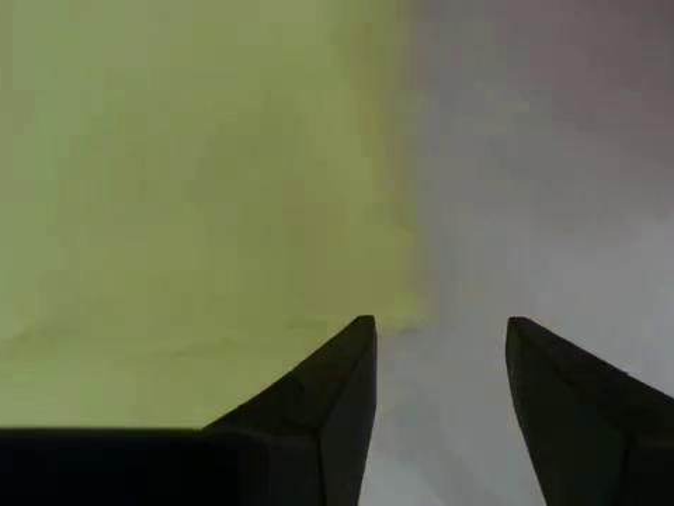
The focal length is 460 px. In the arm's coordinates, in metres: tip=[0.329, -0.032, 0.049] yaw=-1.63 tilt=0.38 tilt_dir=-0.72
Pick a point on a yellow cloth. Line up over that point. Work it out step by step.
Yellow cloth: at (177, 217)
Going straight down, the gripper lands at: (382, 293)
Gap right in the image ≈ -0.071 m
Gap up in the image ≈ 0.028 m
Image right, in the arm's axes = (cos(yaw), sin(yaw)) = (cos(-1.63), sin(-1.63)) = (-0.059, -0.998)
Image up, in the arm's axes = (-sin(yaw), cos(yaw)) = (0.998, -0.059)
Move = gap right × image right + gap up × image up = -0.071 × (-0.059, -0.998) + 0.028 × (0.998, -0.059) = (0.032, 0.069) m
Goal = tip + move = (0.329, -0.032) + (0.032, 0.069) = (0.361, 0.037) m
Distance to move = √(0.032² + 0.069²) = 0.076 m
Lined up already (within 0.02 m)? 0.076 ≥ 0.02, so no
